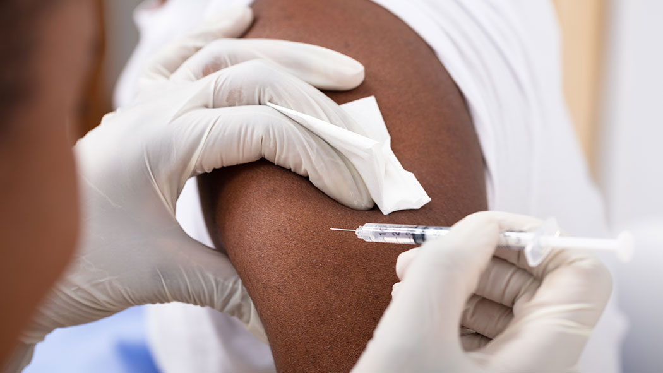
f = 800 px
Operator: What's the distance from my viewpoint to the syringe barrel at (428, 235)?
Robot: Around 34.2 cm.
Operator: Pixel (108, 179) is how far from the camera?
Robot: The depth is 40.3 cm.
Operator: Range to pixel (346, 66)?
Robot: Approximately 43.1 cm.
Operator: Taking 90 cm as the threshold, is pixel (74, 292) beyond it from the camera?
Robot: Nope
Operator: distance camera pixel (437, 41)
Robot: It's about 47.5 cm away.
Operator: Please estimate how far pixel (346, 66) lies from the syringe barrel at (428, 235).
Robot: Estimated: 12.8 cm.
